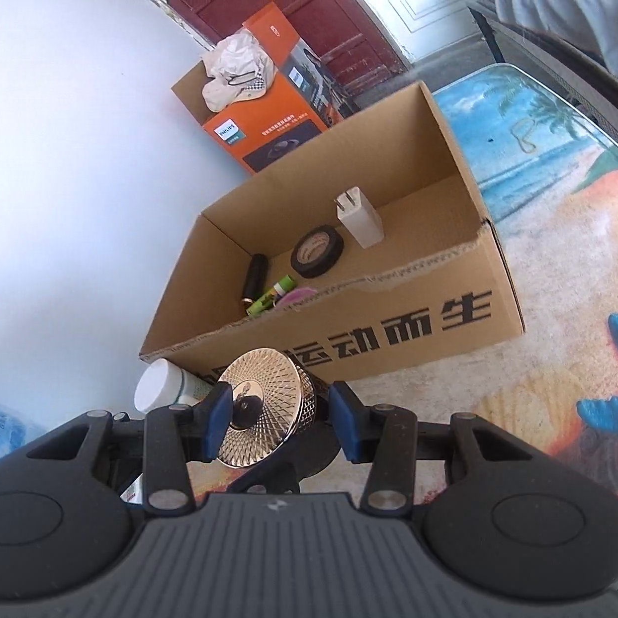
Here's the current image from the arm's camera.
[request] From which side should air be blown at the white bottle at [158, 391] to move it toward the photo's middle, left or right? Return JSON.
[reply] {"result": "left"}
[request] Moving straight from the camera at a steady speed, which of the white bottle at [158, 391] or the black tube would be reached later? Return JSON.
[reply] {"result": "the black tube"}
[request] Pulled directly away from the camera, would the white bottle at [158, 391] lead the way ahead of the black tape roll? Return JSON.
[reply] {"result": "no"}
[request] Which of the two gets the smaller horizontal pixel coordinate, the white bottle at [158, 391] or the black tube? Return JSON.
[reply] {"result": "the white bottle"}
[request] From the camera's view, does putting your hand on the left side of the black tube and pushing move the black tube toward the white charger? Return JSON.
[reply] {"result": "yes"}
